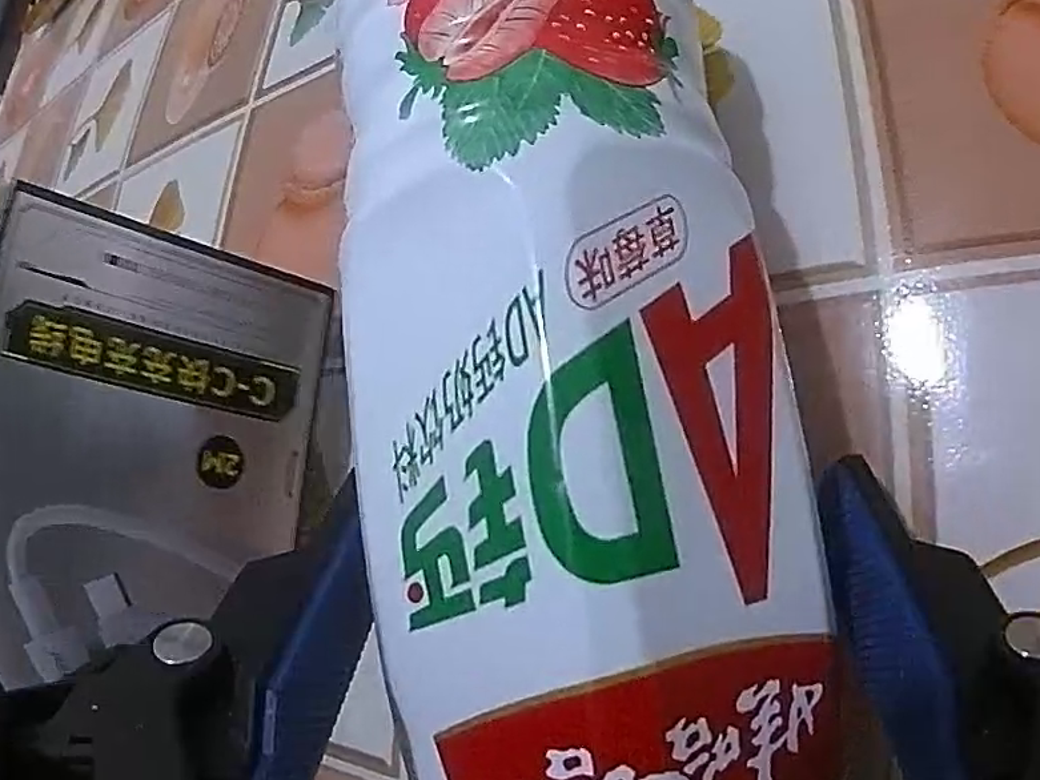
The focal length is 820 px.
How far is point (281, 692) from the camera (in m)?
0.072
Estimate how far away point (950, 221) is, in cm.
12.9
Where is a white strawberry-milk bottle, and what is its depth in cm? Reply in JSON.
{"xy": [582, 465], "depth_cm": 8.3}
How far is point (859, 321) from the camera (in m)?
0.130
